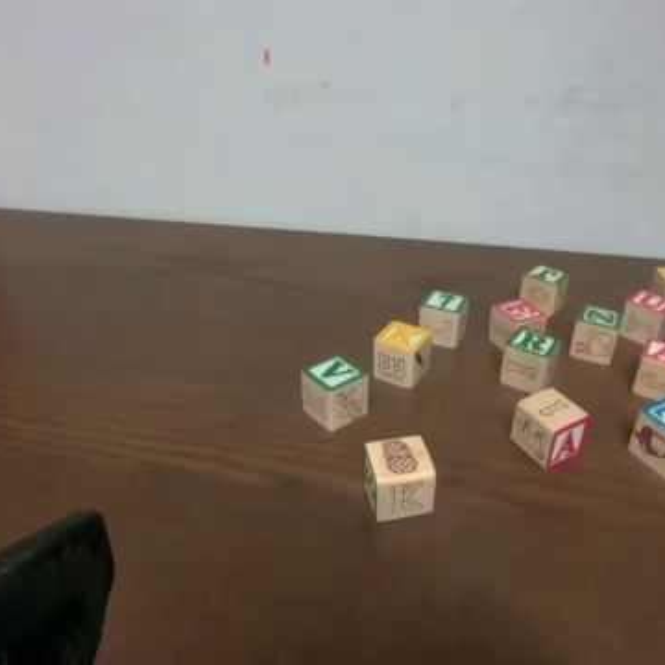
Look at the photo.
the fish-picture cube at [331, 377] left-right relation to gripper ... Left
the fish-picture cube at [331, 377] depth value ... 359 mm
